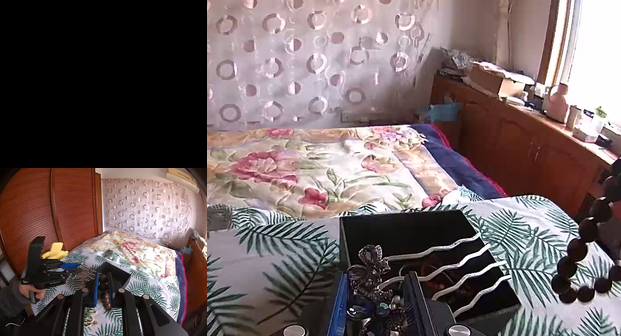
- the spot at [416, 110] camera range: 211 centimeters.
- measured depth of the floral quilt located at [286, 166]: 98 centimeters.
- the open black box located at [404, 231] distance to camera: 27 centimeters.
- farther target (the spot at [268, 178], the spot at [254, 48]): The spot at [254, 48].
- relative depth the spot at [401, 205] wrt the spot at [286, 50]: -77 centimeters.
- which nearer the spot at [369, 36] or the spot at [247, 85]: The spot at [247, 85].
